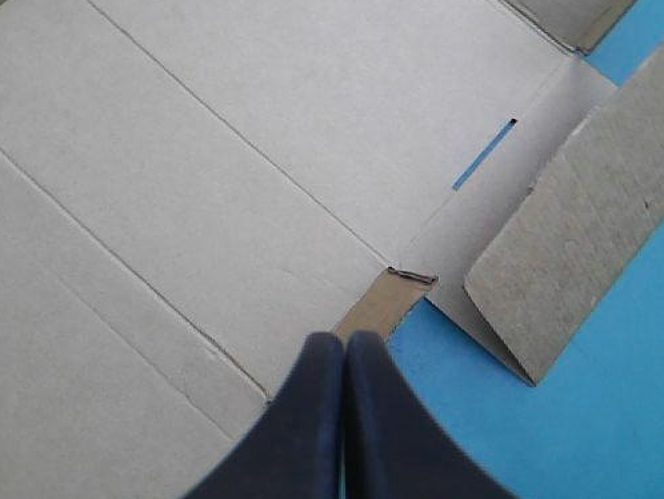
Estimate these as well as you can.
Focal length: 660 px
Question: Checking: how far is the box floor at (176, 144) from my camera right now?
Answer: Approx. 38.3 centimetres.

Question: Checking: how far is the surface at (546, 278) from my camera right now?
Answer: Approx. 34.5 centimetres.

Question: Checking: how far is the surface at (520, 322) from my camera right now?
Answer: Approx. 34.2 centimetres.

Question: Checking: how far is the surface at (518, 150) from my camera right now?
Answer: Approx. 39.4 centimetres.

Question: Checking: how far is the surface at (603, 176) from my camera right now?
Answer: Approx. 35.0 centimetres.

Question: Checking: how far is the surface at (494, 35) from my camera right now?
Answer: Approx. 40.7 centimetres.

